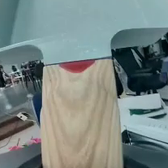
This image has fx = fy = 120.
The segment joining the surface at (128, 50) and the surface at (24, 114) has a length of 8.2 ft.
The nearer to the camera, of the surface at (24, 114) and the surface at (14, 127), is the surface at (14, 127).
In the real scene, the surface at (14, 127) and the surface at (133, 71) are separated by 8.0 ft, point to point.
